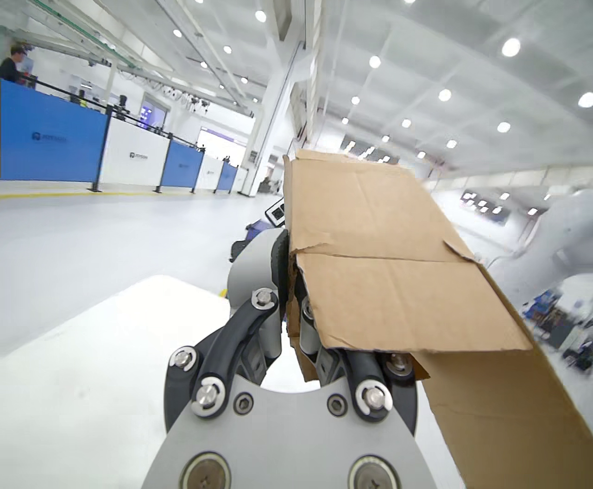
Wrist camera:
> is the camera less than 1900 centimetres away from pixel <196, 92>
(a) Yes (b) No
a
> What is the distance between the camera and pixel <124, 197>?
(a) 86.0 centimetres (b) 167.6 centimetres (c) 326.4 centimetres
c
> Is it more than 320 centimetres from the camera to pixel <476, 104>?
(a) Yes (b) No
a
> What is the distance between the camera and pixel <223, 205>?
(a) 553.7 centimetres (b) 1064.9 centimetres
a
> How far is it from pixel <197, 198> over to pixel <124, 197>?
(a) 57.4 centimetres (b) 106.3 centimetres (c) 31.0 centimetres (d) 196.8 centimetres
d
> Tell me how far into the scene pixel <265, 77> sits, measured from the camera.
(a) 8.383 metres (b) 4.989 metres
a
